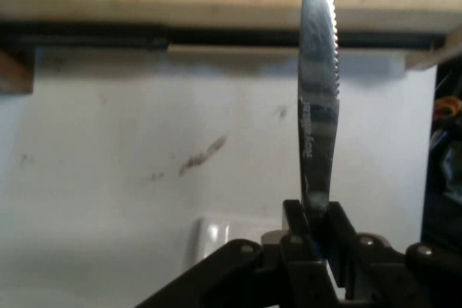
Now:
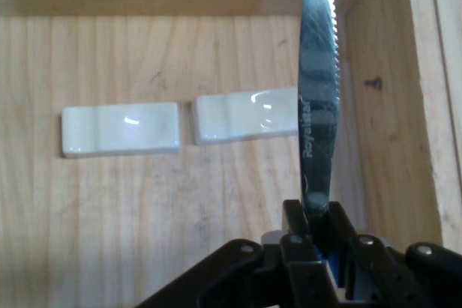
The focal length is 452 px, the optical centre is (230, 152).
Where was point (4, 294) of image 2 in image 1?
out of view
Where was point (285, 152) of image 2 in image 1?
out of view
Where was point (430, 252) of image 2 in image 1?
on the gripper
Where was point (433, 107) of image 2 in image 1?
out of view
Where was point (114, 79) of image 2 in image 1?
out of view
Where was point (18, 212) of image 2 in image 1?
out of view
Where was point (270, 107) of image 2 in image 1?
out of view
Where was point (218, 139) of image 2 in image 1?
out of view
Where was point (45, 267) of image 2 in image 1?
out of view
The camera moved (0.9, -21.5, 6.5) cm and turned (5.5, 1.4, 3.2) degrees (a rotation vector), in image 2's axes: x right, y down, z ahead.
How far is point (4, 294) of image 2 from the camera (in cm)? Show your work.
Match in image 1: out of view, so can't triangulate
Estimated depth ≈ 28.6 cm
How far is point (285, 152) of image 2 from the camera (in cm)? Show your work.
Match in image 1: out of view, so can't triangulate
Estimated depth ≈ 32.2 cm
